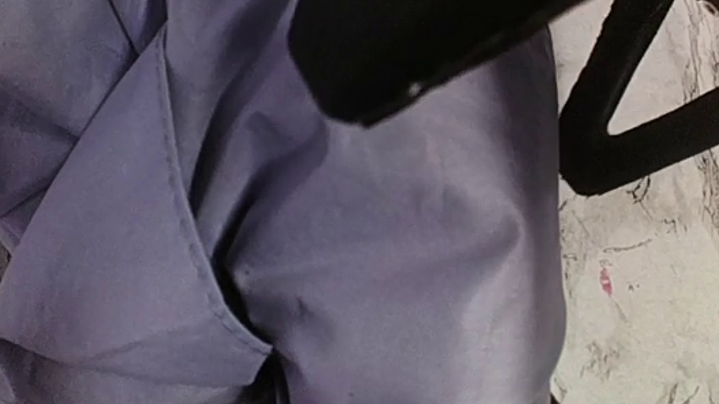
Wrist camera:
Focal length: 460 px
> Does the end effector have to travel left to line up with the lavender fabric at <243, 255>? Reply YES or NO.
YES
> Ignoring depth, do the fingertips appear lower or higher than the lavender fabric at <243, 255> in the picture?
lower
